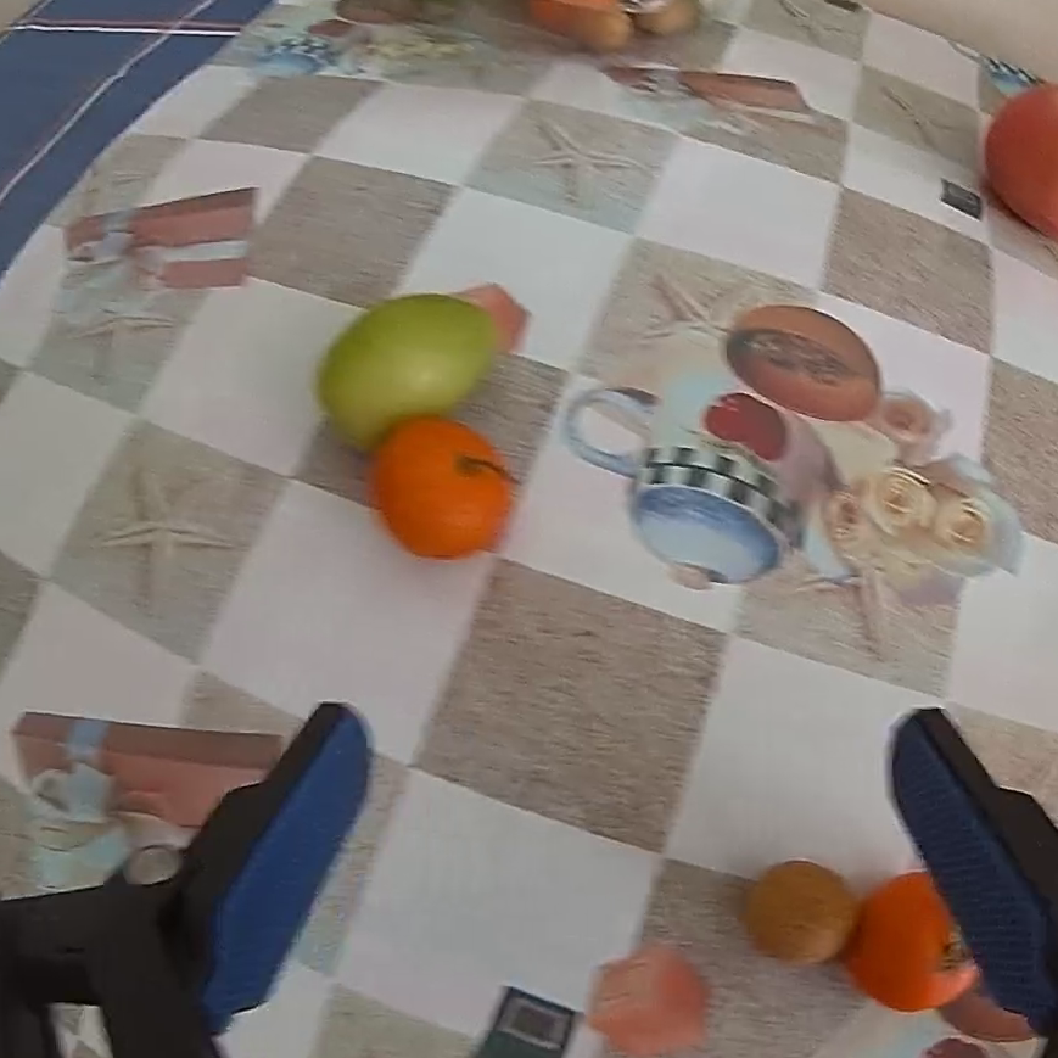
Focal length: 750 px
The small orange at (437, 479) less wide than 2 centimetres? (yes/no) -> No.
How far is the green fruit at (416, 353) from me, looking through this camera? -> About 18.1 centimetres.
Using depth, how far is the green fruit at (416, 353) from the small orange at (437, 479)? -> About 3.4 centimetres.
